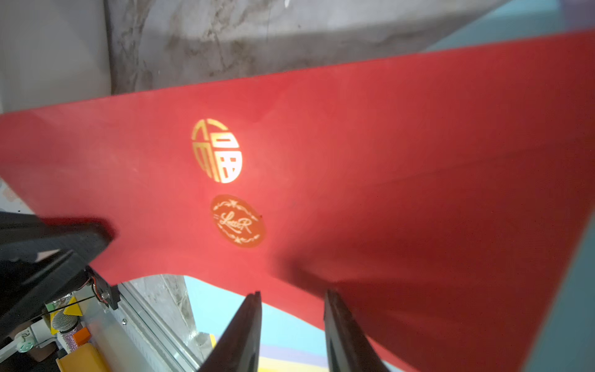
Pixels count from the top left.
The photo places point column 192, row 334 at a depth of 22.0 centimeters.
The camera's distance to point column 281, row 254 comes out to 10.2 centimeters.
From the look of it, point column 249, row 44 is 10.2 centimeters from the camera.
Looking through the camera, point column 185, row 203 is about 11.8 centimeters away.
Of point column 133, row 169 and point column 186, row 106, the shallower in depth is point column 186, row 106.
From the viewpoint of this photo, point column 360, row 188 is 7.5 centimeters away.
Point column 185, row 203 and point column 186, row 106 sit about 5.1 centimeters from each other.
